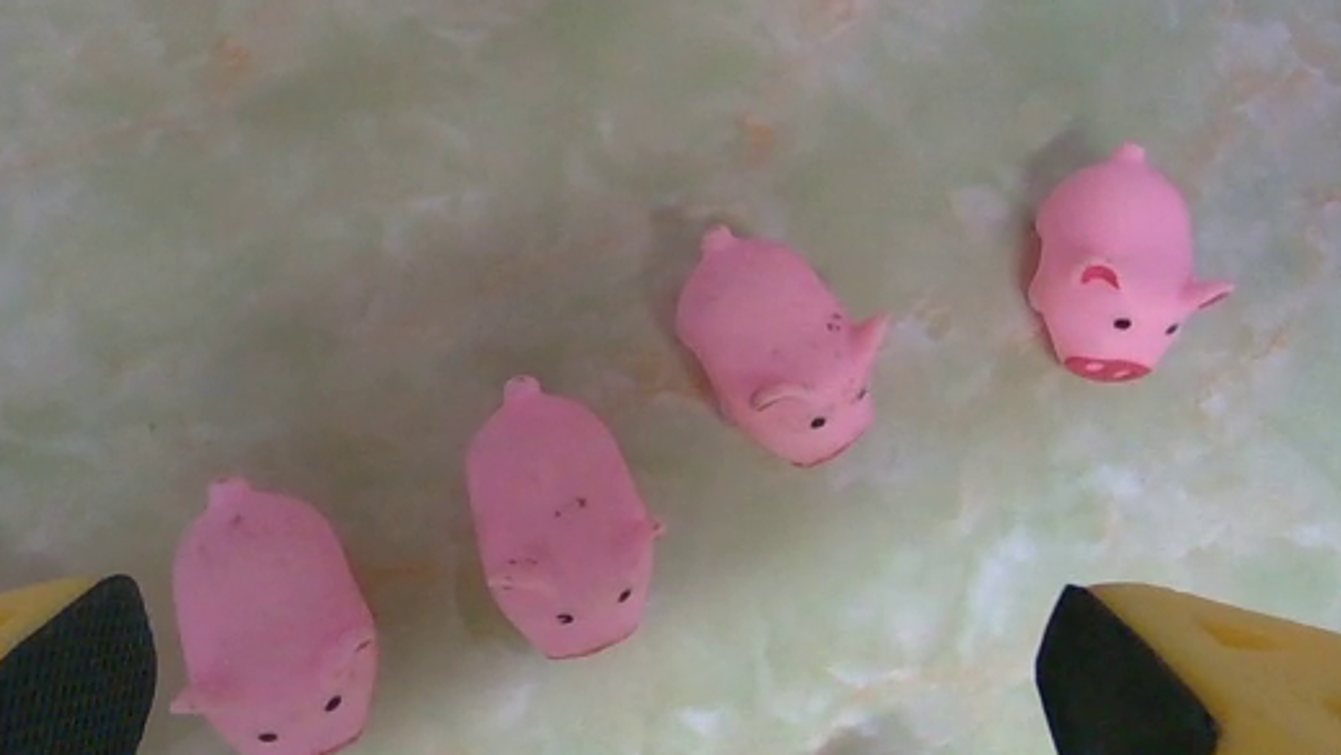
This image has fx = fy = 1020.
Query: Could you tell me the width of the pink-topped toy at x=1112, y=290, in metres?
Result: 0.036
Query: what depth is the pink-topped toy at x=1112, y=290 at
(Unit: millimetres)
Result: 207
